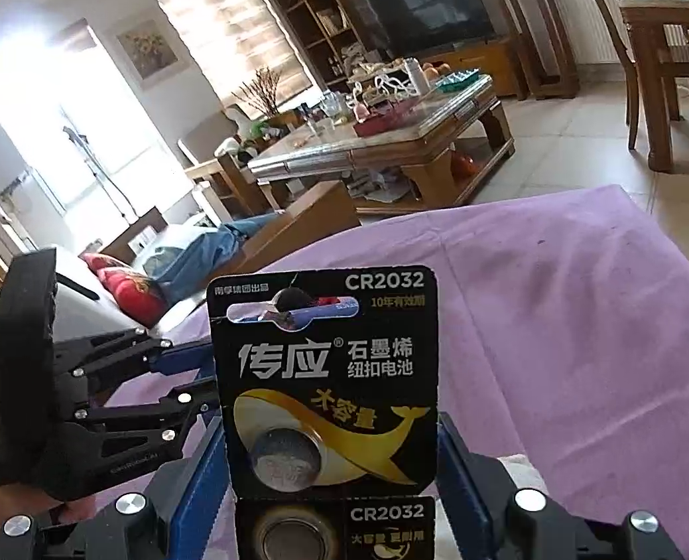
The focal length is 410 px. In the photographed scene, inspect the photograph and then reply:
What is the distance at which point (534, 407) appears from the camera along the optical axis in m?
0.18

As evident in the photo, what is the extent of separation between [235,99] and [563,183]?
292.1 centimetres

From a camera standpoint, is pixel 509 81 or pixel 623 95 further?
pixel 509 81

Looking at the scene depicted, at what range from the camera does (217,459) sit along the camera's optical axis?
93 mm

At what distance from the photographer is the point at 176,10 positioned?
289.6 centimetres

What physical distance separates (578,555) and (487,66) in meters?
3.29

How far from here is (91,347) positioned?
0.692 ft

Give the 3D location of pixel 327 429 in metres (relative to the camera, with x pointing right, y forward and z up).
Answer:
(-0.004, 0.097, -0.037)

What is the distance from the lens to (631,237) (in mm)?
238

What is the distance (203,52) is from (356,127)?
7.573 ft

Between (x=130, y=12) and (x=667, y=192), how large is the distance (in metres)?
3.94

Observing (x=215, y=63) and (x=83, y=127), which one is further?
(x=215, y=63)

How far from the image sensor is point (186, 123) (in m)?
3.14

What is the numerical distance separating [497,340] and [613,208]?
0.16 meters

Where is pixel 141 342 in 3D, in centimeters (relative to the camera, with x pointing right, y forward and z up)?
(-12.5, 22.8, -3.6)

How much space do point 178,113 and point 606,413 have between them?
3616mm

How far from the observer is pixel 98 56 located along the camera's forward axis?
8.373 feet

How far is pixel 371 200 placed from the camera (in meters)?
2.10

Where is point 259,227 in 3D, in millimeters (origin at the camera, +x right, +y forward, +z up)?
(-227, 1084, 143)

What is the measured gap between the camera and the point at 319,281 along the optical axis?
0.10m

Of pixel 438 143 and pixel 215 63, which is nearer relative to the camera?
pixel 438 143

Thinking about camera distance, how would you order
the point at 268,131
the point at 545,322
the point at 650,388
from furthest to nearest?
1. the point at 268,131
2. the point at 545,322
3. the point at 650,388

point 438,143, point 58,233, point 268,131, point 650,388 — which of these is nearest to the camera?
point 650,388
